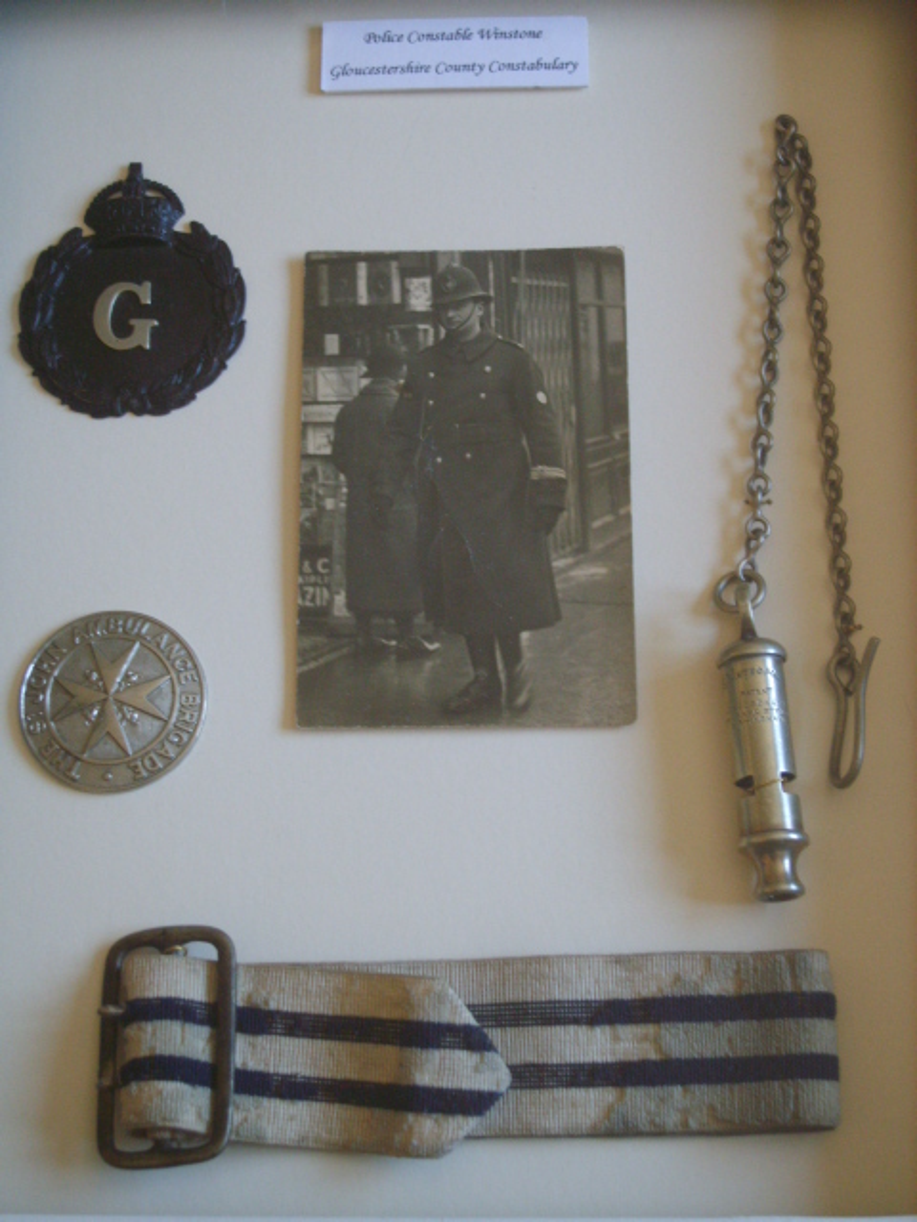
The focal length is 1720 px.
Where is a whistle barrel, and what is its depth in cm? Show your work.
Position in the image: (765, 764)
Edges: (751, 638), (780, 898)
Apparent size = √((780 − 751)² + (898 − 638)²) = 262 px
Actual size ≈ 7.6 cm
Distance from the camera = focal length × actual size ÷ apparent size = 1720 × 7.6 ÷ 262 = 49.9 cm
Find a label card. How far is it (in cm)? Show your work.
Position in the image: (455, 54)
Edges: (321, 58), (587, 52)
Apparent size = √((587 − 321)² + (58 − 52)²) = 266 px
Actual size ≈ 8.6 cm
Distance from the camera = focal length × actual size ÷ apparent size = 1720 × 8.6 ÷ 266 = 55.6 cm
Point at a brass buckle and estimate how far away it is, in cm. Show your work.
Position in the image: (220, 1051)
Edges: (157, 1165), (180, 925)
Apparent size = √((180 − 157)² + (1165 − 925)²) = 241 px
Actual size ≈ 7.0 cm
Distance from the camera = focal length × actual size ÷ apparent size = 1720 × 7.0 ÷ 241 = 50.0 cm
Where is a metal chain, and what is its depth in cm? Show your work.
Position in the image: (826, 430)
Edges: (780, 115), (843, 785)
Apparent size = √((843 − 780)² + (785 − 115)²) = 673 px
Actual size ≈ 21.0 cm
Distance from the camera = focal length × actual size ÷ apparent size = 1720 × 21.0 ÷ 673 = 53.7 cm
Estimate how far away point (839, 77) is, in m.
0.557
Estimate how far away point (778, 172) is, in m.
0.550
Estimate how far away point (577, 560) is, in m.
0.529
